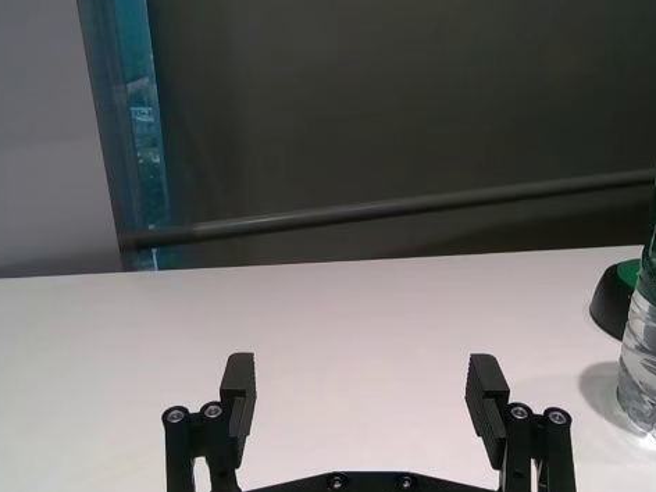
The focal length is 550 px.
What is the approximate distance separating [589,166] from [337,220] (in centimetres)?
53.5

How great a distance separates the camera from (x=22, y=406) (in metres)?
0.307

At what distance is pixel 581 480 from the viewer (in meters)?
0.247

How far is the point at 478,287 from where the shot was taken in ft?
1.399

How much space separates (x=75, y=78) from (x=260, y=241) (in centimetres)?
52.3

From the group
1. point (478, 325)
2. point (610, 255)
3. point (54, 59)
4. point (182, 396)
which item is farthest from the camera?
point (610, 255)

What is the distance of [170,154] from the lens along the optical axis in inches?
33.20

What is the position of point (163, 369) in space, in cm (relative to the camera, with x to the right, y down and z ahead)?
(-10.1, 7.5, 33.7)

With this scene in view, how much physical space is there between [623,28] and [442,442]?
89.9cm

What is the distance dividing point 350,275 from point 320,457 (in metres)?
0.201

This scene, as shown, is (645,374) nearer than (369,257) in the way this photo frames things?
Yes

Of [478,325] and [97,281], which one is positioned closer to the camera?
[478,325]

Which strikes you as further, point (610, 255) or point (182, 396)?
point (610, 255)

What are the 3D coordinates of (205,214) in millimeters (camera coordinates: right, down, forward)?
(-201, -52, 891)

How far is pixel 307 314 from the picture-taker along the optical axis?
394 mm

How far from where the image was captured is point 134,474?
26.0 centimetres

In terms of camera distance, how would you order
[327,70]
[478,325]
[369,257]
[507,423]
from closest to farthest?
1. [507,423]
2. [478,325]
3. [327,70]
4. [369,257]

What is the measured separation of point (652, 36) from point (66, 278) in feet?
3.230

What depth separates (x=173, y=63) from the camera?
2.588 ft

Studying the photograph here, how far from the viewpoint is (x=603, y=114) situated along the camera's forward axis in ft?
3.134

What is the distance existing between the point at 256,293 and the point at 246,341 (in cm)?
6.7

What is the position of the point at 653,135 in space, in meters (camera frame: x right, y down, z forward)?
(0.606, -0.205, 0.990)

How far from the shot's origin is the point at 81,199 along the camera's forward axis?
0.466 meters
